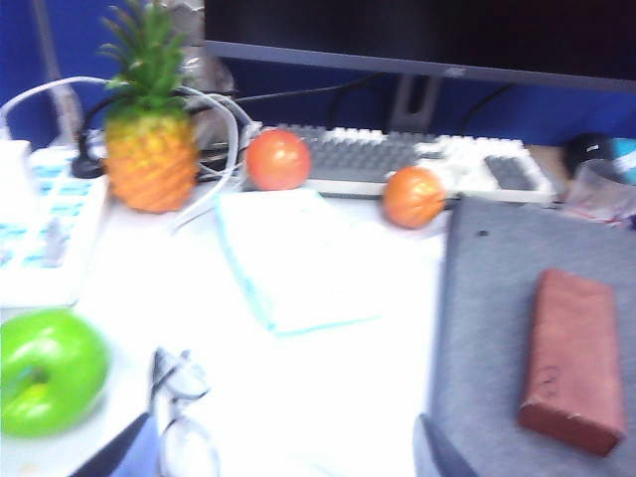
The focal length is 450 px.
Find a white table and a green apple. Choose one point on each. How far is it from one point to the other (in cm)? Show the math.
White table: at (328, 397), depth ≈ 35.8 cm
Green apple: at (45, 368), depth ≈ 28.3 cm
Gap in the image plane ≈ 18.3 cm
Depth gap = 35.8 - 28.3 = 7.5 cm
Distance = √(gap in the image plane² + depth gap²) = √(18.3² + 7.5²) = 19.8 cm
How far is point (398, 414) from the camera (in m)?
0.35
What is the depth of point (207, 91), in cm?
58.0
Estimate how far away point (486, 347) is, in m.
0.40
